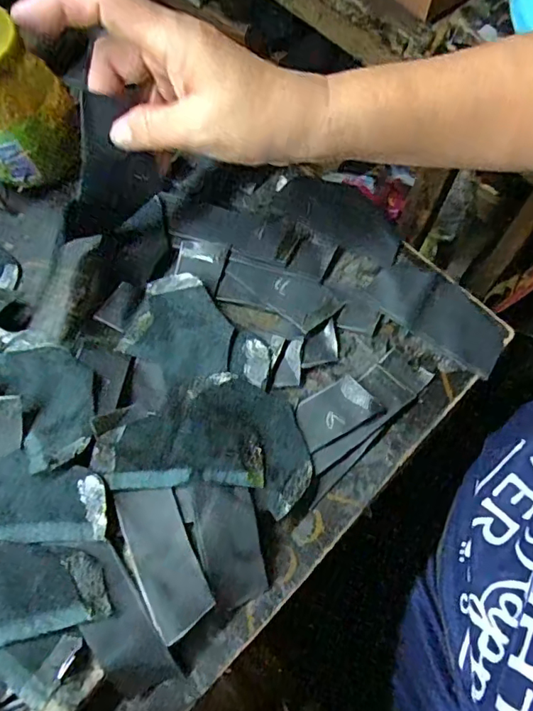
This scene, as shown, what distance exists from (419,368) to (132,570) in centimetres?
19.5

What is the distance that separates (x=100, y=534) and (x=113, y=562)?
16 mm

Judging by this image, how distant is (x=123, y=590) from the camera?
26.2 cm

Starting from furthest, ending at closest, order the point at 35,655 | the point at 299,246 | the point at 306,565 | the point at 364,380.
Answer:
the point at 299,246, the point at 364,380, the point at 306,565, the point at 35,655

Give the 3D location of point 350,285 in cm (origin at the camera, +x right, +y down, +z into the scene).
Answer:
(5.4, -4.4, 33.7)

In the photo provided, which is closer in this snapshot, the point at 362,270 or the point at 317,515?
the point at 317,515

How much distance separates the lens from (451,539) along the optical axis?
12.95 inches

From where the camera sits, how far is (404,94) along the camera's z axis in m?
0.278

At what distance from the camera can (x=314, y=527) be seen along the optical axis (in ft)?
0.948

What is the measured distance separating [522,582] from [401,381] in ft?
0.405

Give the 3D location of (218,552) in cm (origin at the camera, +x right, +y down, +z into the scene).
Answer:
(-2.4, 10.2, 27.0)

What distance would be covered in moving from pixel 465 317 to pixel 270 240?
0.445 ft

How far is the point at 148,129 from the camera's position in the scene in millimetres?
283

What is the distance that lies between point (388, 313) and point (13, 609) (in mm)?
255

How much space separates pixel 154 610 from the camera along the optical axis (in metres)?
0.260

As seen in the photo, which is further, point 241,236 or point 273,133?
point 241,236

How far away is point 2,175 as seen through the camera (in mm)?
357

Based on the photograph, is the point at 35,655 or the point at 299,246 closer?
the point at 35,655

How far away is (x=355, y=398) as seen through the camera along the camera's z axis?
0.304 metres

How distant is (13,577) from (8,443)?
6.7 centimetres

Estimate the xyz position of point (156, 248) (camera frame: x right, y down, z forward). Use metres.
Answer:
(-0.071, -0.069, 0.351)

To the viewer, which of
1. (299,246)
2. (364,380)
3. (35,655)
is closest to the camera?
(35,655)

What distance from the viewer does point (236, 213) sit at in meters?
0.362
